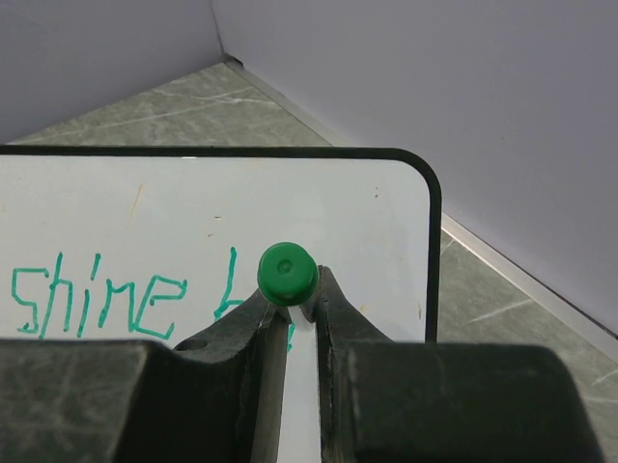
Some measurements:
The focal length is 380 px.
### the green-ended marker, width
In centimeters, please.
1.5 cm

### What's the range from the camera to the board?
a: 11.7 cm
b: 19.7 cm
b

